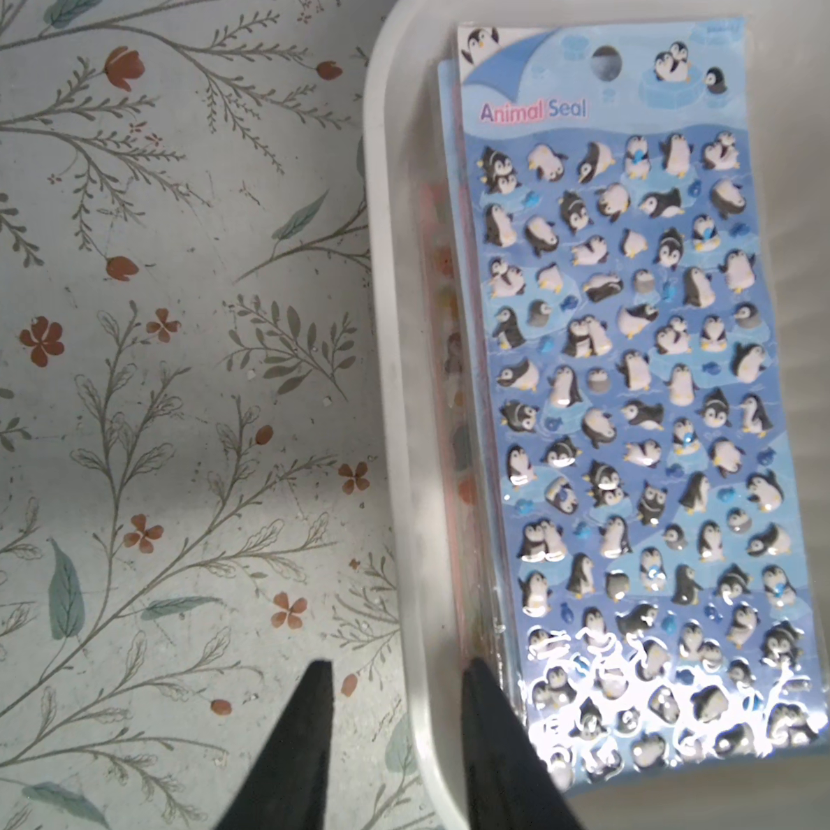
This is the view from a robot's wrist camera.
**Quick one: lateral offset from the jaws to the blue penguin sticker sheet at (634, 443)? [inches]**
right by 2.9 in

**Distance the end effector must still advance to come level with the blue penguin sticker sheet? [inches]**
2.4 in

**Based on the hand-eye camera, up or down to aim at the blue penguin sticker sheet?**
up

